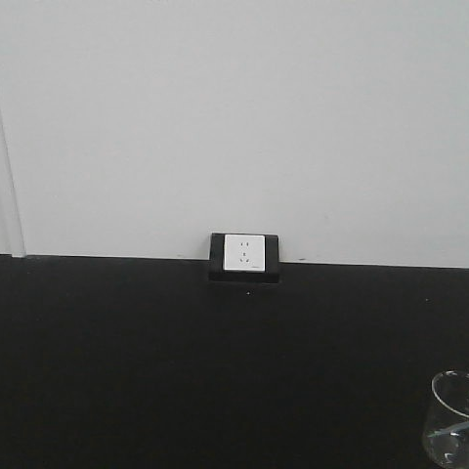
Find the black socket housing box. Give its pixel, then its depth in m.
(273, 272), 0.990 m
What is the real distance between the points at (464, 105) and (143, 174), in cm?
64.3
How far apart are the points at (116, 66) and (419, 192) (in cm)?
66.1
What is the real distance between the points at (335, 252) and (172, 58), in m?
0.53
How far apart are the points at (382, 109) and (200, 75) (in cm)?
35.8
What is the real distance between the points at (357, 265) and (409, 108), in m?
0.34
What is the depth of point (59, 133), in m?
0.98
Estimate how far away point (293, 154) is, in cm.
96.7
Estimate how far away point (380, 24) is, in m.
0.87
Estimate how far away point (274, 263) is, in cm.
99.8
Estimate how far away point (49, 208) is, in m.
1.05
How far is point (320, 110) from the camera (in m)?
0.93
